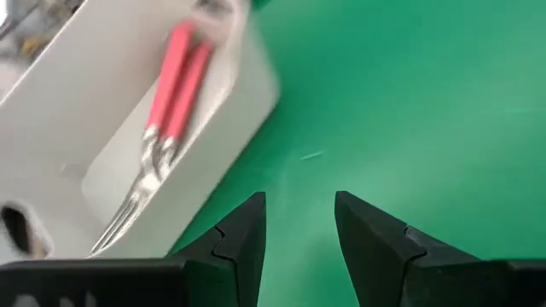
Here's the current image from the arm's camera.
Prompt: Quick one: lateral offset from the jaws to the white bin at pixel (x=101, y=146) in mm? Roughly is fine. Say it as you would aloud.
Response: one hundred eighty-two millimetres left

Prompt: Where along the depth axis is the white bin at pixel (x=101, y=146), counting from the camera in mm? Roughly is fine. Say it as you would aloud.
Response: two hundred seventy-one millimetres

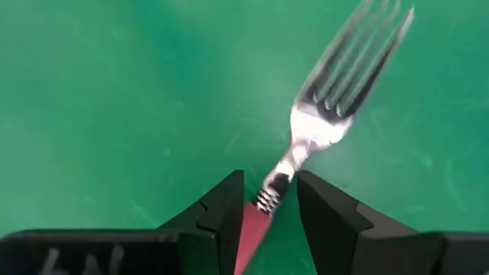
Prompt: Quick one: lateral offset from the jaws to the red fork at pixel (x=317, y=114) in mm? Roughly is fine. Say it as you would aloud.
Response: twenty-one millimetres right

Prompt: Where along the depth axis is the red fork at pixel (x=317, y=114), counting from the camera in mm? Roughly is fine. Say it as you would aloud.
Response: one hundred fifteen millimetres

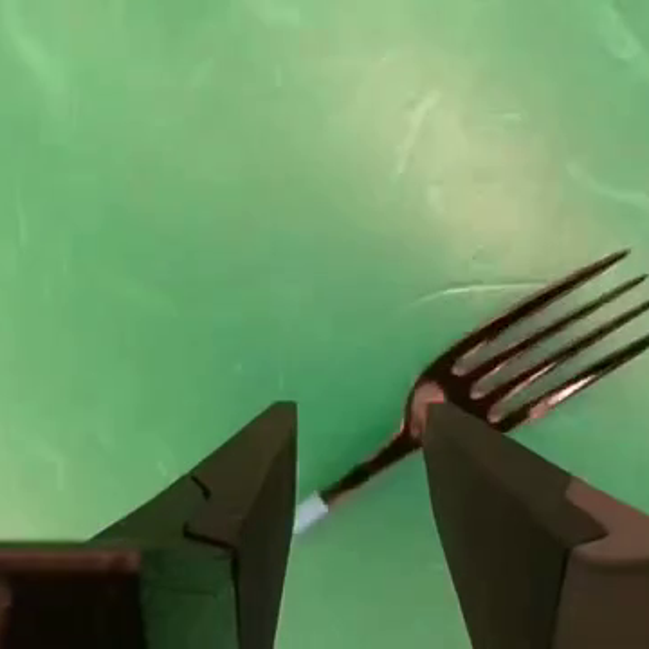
Prompt: Quick one: lateral offset from the jaws to the pale blue handle at pixel (x=312, y=511) in mm? Roughly is fine. Say it as you would aloud.
Response: ten millimetres left

Prompt: Where along the depth axis is the pale blue handle at pixel (x=312, y=511), counting from the camera in mm? Roughly is fine. Say it as you would aloud.
Response: one hundred thirty-nine millimetres

